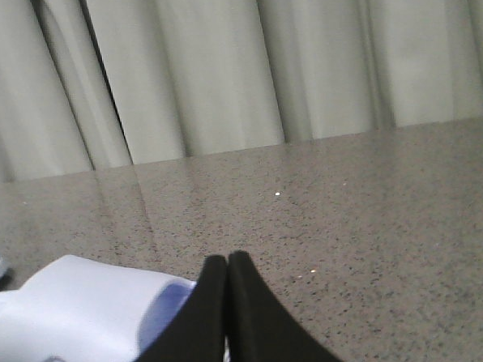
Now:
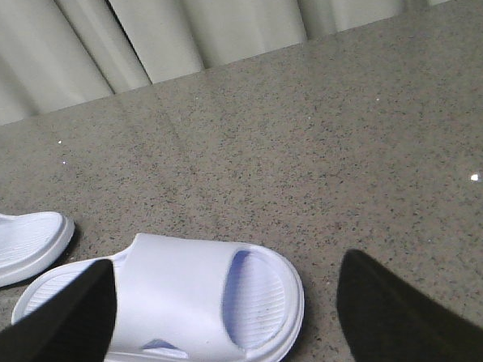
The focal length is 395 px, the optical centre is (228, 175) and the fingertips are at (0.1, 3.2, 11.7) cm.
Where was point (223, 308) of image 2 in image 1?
[142, 328]
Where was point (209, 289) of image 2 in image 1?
[130, 308]
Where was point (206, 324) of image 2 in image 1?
[117, 342]
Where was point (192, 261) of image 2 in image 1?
[119, 282]
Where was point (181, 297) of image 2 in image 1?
[96, 313]
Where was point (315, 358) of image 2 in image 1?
out of view
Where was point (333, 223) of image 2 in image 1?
[287, 277]
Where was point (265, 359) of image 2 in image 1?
out of view
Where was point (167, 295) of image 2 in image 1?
[79, 310]
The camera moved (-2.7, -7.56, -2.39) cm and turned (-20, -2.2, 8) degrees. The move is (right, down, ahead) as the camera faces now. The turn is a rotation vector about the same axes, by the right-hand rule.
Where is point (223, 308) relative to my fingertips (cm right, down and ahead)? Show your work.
In image 1: (142, 328)
Lens distortion: small
Corrected for the turn = (142, 328) rotated by (20, 2.2, -8) degrees = (175, 191)
Disparity in y = 191 - 308 = -117 px
Pixels from centre = 191 - 175 = 16 px
Depth = (focal length * move down - pixels from centre * move ahead) / disparity = (395 * (-7.56) - 16 * (-2.39)) / (-117) = (-2986.2 - (-38.24)) / (-117) = -2947.96 / (-117) = 25.2 cm
Right of the camera = (x - centre x) * depth / focal length = (223 - 228) * 25.2 / 395 = -0.3 cm
Down from the camera = (y - centre y) * depth / focal length = (308 - 175) * 25.2 / 395 = 8.5 cm
Offset = (right, down, depth) - fingertips = (-0.3, 8.5, 25.2) - (0.1, 3.2, 11.7) = (-0.4, 5.3, 13.5) cm
Is that point where the fingertips would close? no
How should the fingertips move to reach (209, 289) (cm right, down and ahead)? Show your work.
In image 1: (130, 308)
Lens distortion: small
Corrected for the turn = (130, 308) rotated by (20, 2.2, -8) degrees = (160, 176)
Disparity in y = 176 - 289 = -113 px
Pixels from centre = 176 - 175 = 1 px
Depth = (focal length * move down - pixels from centre * move ahead) / disparity = (395 * (-7.56) - 1 * (-2.39)) / (-113) = (-2986.2 - (-2.39)) / (-113) = -2983.81 / (-113) = 26.4 cm
Right of the camera = (x - centre x) * depth / focal length = (209 - 228) * 26.4 / 395 = -1.3 cm
Down from the camera = (y - centre y) * depth / focal length = (289 - 175) * 26.4 / 395 = 7.6 cm
Offset = (right, down, depth) - fingertips = (-1.3, 7.6, 26.4) - (0.1, 3.2, 11.7) = (-1.4, 4.4, 14.7) cm
Is that point where the fingertips would close? no
